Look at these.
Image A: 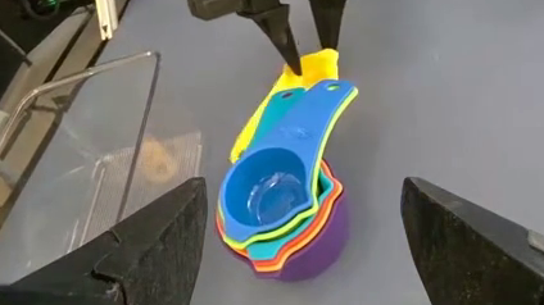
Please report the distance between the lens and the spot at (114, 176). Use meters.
0.433
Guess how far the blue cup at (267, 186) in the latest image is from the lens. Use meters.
0.281
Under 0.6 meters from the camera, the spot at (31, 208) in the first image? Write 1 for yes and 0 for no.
1
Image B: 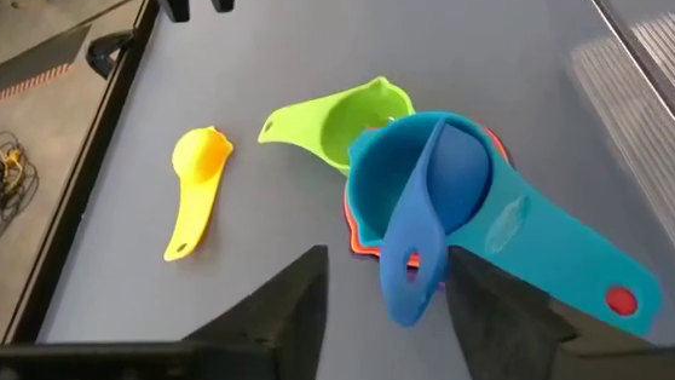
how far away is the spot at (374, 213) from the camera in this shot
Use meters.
0.184
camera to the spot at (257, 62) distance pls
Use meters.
0.393
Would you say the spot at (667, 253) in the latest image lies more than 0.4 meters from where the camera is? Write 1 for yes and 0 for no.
0
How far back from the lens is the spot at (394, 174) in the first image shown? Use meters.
0.310
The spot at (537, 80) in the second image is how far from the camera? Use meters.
0.244
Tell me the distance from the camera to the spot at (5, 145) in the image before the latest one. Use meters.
0.375
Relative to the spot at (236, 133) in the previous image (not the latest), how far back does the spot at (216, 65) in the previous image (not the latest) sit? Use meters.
0.081
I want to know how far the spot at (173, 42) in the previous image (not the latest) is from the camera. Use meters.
0.549
